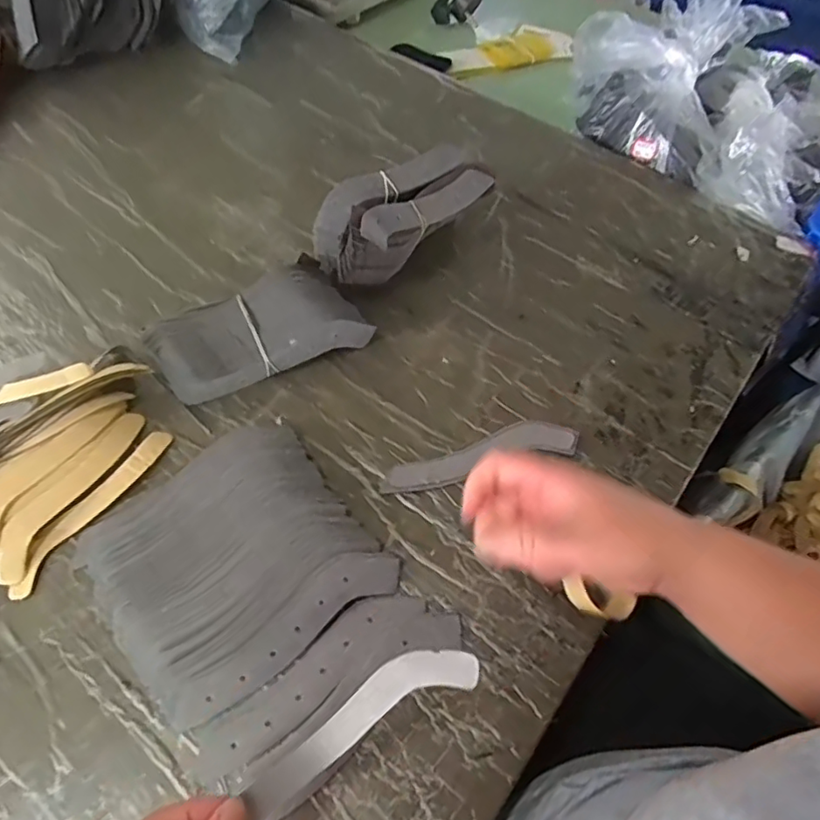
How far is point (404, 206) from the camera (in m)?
0.510
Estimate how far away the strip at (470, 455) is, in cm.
46.3
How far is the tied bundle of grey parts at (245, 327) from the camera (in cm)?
50.6
